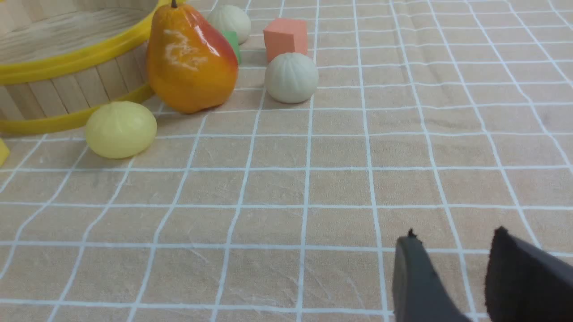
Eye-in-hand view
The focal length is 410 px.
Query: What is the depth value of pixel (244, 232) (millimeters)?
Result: 272
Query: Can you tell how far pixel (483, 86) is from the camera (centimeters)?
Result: 38
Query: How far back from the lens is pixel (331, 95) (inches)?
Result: 15
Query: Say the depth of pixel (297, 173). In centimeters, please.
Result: 31
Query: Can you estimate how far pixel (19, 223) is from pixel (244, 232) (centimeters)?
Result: 17
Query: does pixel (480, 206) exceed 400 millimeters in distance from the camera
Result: no
